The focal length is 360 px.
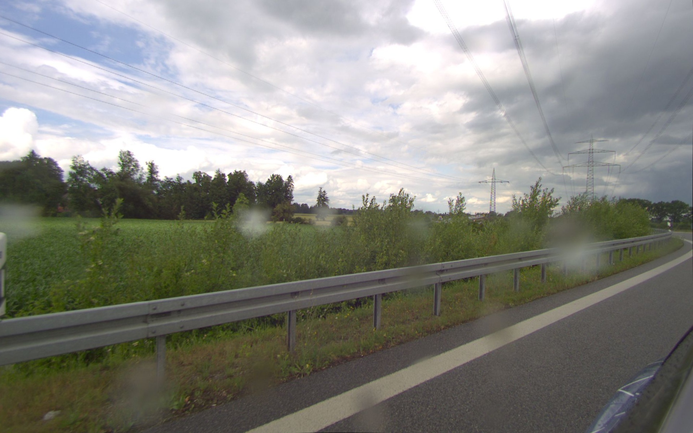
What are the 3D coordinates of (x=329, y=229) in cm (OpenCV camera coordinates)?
(-34, 45, 973)

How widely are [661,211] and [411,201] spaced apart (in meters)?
27.1

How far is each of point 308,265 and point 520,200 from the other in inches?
629

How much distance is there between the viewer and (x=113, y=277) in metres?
5.30

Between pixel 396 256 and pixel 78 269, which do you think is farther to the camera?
pixel 78 269

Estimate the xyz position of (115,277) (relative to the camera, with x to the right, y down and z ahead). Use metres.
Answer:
(-3.38, 0.94, 5.36)

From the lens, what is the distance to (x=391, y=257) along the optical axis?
7.89 metres

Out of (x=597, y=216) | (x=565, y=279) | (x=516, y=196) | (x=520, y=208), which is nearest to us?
(x=565, y=279)

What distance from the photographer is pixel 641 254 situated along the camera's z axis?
1386 centimetres

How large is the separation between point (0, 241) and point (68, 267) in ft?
90.6

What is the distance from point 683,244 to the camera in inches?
764

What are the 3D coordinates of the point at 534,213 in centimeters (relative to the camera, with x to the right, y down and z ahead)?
(900, 6, 1675)

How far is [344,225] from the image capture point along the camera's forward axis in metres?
12.2

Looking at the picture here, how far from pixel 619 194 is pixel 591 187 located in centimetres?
301

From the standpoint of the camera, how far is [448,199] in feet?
46.9

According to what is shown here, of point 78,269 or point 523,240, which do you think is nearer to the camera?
point 523,240

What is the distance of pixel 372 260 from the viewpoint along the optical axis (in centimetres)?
826

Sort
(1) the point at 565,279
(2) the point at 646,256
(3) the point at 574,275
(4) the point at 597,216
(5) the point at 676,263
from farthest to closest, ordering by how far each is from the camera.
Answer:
(4) the point at 597,216 → (2) the point at 646,256 → (5) the point at 676,263 → (3) the point at 574,275 → (1) the point at 565,279

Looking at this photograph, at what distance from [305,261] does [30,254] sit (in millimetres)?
33706

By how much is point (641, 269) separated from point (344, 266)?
8728mm

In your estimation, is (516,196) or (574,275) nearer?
(574,275)

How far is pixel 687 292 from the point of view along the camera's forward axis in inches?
272

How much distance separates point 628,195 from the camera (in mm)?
30426
